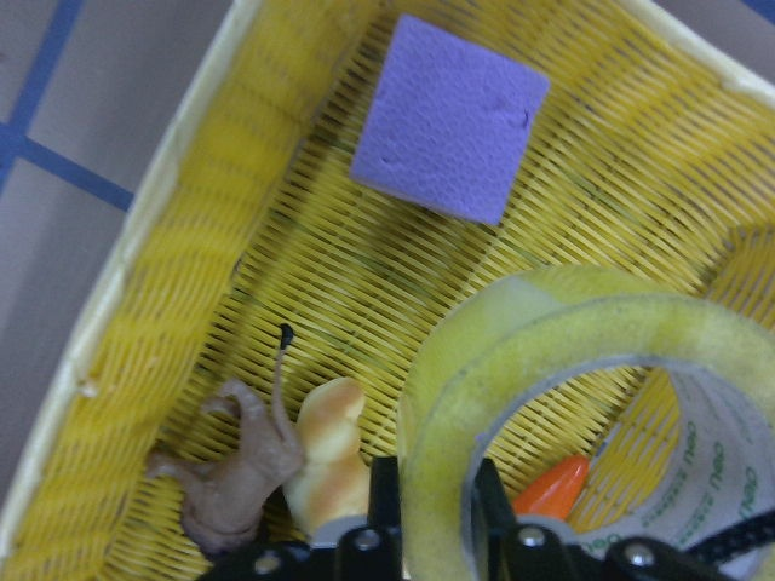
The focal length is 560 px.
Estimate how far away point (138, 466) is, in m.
0.287
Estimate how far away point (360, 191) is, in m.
0.277
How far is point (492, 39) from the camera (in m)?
0.264
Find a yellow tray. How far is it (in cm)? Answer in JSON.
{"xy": [251, 235], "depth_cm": 27.6}
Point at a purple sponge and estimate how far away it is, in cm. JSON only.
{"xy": [445, 136], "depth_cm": 21.3}
